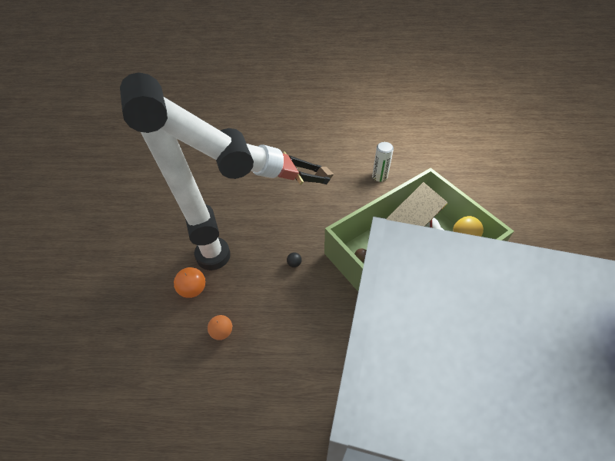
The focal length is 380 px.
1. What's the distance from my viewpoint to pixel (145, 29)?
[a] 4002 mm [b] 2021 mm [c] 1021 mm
[b] 2021 mm
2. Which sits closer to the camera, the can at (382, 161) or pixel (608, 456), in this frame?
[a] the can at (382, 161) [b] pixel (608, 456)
[b] pixel (608, 456)
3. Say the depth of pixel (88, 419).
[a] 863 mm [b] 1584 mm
[a] 863 mm
